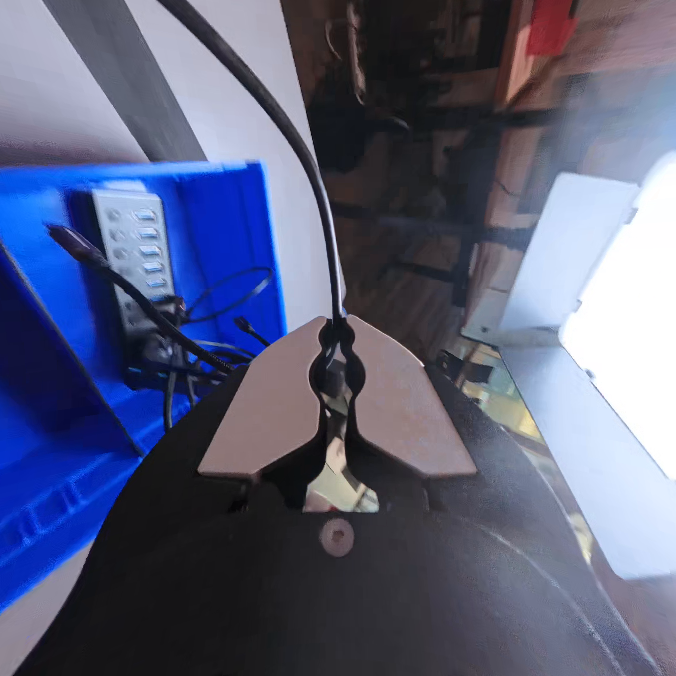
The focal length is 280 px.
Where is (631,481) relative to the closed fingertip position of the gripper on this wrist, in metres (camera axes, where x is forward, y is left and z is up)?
(0.083, -0.236, -0.123)

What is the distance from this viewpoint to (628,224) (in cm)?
26.9

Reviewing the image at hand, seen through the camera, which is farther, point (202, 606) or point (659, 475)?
point (659, 475)

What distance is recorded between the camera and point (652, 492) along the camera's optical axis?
22.0 cm

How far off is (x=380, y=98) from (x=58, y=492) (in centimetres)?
179.3

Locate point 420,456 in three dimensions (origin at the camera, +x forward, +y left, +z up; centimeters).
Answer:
(6.7, -1.9, -2.8)

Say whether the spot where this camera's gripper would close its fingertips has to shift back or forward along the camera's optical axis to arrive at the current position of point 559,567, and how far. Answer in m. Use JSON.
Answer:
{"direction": "back", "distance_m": 0.095}

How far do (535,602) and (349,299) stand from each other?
2.053 m

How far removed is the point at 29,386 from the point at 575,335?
0.528 m

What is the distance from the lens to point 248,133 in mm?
286

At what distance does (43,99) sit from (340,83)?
57.97 inches

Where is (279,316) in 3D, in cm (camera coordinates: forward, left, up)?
(27.1, 5.6, 2.1)

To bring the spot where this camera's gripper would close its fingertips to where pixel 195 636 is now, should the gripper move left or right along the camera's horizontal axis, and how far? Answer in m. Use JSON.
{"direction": "left", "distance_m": 0.019}

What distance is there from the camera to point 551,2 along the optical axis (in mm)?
897

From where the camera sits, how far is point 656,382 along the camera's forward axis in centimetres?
23.9

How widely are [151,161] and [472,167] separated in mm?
1903

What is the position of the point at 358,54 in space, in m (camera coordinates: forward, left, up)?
(1.187, -0.086, 1.186)

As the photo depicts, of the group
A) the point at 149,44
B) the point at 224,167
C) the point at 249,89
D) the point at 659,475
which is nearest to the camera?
the point at 249,89

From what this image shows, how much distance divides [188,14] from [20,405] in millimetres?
284

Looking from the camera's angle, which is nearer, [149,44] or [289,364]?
[289,364]

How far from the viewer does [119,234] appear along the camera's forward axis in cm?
20.7

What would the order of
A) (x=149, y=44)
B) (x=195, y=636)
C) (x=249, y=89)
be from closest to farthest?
(x=195, y=636)
(x=249, y=89)
(x=149, y=44)

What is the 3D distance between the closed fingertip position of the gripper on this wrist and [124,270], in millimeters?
185

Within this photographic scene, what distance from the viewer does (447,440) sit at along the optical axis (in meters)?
0.071

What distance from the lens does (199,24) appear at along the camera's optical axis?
0.066 metres

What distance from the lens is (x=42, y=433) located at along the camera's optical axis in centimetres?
23.2

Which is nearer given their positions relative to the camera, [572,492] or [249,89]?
[249,89]
